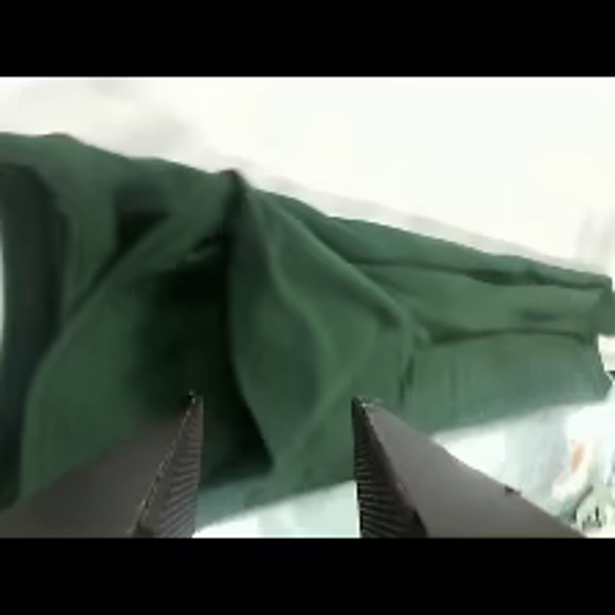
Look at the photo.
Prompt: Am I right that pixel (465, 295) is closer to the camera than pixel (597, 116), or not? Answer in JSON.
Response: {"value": true}

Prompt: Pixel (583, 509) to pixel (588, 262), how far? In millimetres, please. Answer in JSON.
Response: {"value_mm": 346}

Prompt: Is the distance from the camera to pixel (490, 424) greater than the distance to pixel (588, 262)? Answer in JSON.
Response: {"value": false}

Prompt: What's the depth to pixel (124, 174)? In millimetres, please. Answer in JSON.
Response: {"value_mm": 257}

